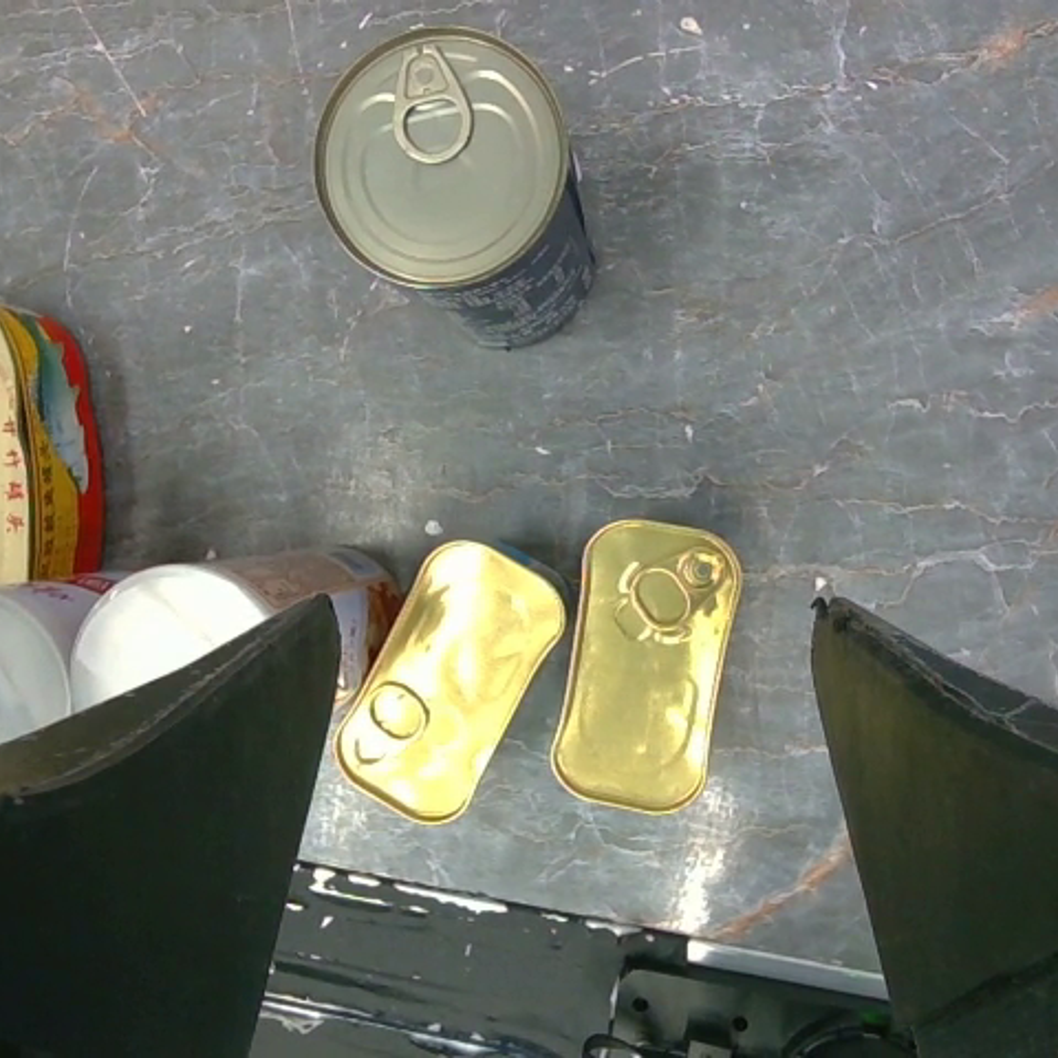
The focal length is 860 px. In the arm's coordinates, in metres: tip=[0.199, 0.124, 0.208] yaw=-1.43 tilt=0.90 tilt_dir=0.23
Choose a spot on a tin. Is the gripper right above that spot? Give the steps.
Tin: pixel (446, 170)
Spot straight below the gripper: (623, 583)
Offset right in the image ≈ -0.048 m
Offset up in the image ≈ 0.121 m
Image right, in the arm's axes = (cos(yaw), sin(yaw)) = (cos(-1.43), sin(-1.43)) = (0.140, -0.990)
Image up, in the arm's axes = (-sin(yaw), cos(yaw)) = (0.990, 0.140)
Move = offset right · image right + offset up · image up = -0.048 · (0.140, -0.990) + 0.121 · (0.990, 0.140) = (0.113, 0.064) m
Goal = tip + move = (0.199, 0.124) + (0.113, 0.064) = (0.312, 0.188) m
Distance to move = √(0.113² + 0.064²) = 0.130 m
Lined up (within 0.02 m)? 0.130 ≥ 0.02, so no
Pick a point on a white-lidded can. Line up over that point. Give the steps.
White-lidded can: pixel (168, 616)
Spot straight below the gripper: (623, 583)
Offset right in the image ≈ -0.123 m
Offset up in the image ≈ -0.006 m
Image right, in the arm's axes = (cos(yaw), sin(yaw)) = (cos(-1.43), sin(-1.43)) = (0.140, -0.990)
Image up, in the arm's axes = (-sin(yaw), cos(yaw)) = (0.990, 0.140)
Move = offset right · image right + offset up · image up = -0.123 · (0.140, -0.990) + (-0.006) · (0.990, 0.140) = (-0.023, 0.121) m
Goal = tip + move = (0.199, 0.124) + (-0.023, 0.121) = (0.176, 0.245) m
Distance to move = √((-0.023)² + 0.121²) = 0.123 m
Lined up before moving (within 0.02 m)? 0.123 ≥ 0.02, so no
